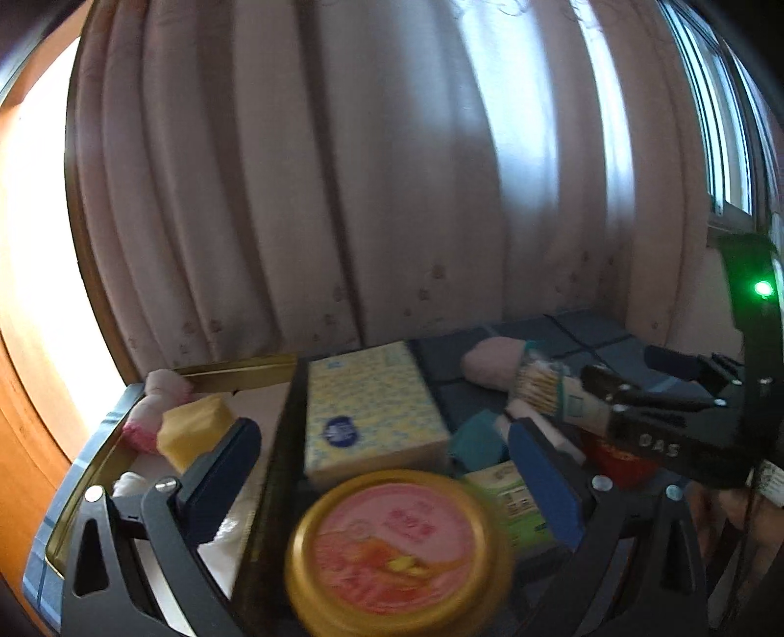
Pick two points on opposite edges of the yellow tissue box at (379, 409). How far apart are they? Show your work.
True size ≈ 9.1 cm
Edges: (306, 426), (433, 398)
Apparent size = √((433 - 306)² + (426 - 398)²) = 130 px
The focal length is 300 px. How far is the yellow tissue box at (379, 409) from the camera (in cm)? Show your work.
Depth = focal length × true size / apparent size = 300 × 9.1 / 130 = 21.0 cm
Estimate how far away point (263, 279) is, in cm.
33.7
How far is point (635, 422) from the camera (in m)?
0.095
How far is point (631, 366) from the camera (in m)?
0.263
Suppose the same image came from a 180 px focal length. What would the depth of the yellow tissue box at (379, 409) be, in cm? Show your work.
Depth = focal length × true size / apparent size = 180 × 9.1 / 130 = 12.6 cm
